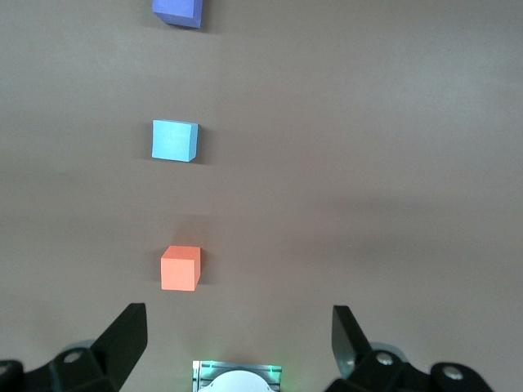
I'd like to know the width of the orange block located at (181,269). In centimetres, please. 7 centimeters, roughly.
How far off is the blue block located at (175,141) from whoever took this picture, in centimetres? 51 centimeters.
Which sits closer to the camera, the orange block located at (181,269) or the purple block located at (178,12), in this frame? the purple block
